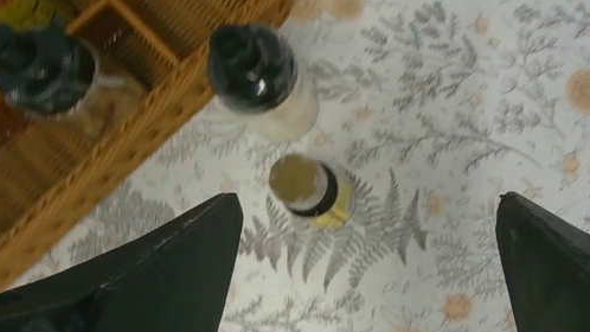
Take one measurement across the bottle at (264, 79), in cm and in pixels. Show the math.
Actual span ≈ 5.2 cm
Opposite edges: (225, 103), (294, 62)
Apparent span = √((294 - 225)² + (103 - 62)²) = 80 px
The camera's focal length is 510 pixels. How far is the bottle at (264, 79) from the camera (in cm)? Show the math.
Depth = focal length · actual span / apparent span = 510 · 5.2 / 80 = 33.1 cm
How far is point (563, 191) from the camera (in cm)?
41.6
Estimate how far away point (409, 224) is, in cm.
41.6
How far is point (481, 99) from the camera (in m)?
0.43
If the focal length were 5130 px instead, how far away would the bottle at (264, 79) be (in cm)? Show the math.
Depth = focal length · actual span / apparent span = 5130 · 5.2 / 80 = 333.4 cm
